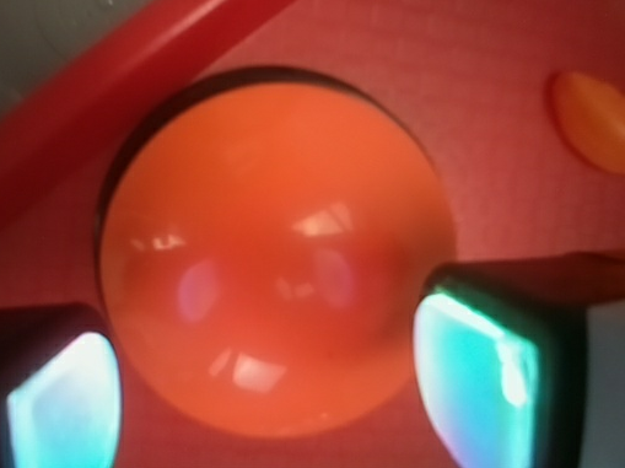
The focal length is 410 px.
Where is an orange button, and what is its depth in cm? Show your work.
Location: (279, 226)
Opposite edges: (212, 424), (332, 86)
Apparent size = √((332 - 212)² + (424 - 86)²) = 359 px
Actual size ≈ 6.9 cm
Distance from the camera = focal length · actual size / apparent size = 410 · 6.9 / 359 = 7.9 cm
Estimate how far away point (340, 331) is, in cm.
7.7
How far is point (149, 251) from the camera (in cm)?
7.3
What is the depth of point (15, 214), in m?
0.10
